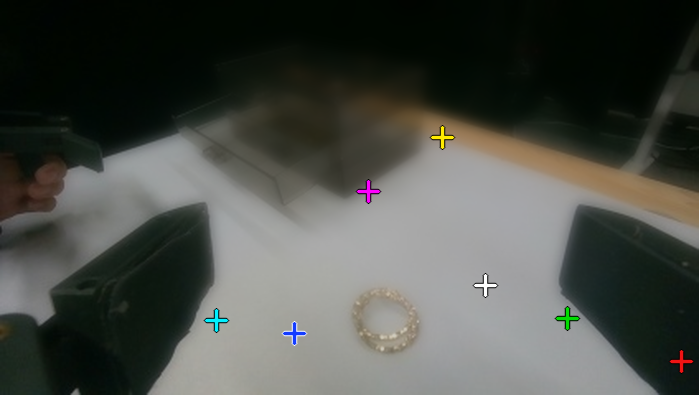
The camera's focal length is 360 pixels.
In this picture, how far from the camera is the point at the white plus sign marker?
27.5 centimeters
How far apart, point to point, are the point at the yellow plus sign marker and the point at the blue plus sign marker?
36.7 centimeters
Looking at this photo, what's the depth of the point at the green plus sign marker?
24.7 centimeters
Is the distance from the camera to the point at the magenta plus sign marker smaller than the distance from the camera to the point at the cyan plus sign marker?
no
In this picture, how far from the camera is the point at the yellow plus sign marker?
51.8 centimeters
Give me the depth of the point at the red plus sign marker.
6.2 centimeters
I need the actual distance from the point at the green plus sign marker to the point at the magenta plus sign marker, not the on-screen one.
21.2 centimeters
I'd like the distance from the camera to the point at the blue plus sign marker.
25.3 centimeters
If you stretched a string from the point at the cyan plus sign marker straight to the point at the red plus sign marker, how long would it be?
26.4 centimeters
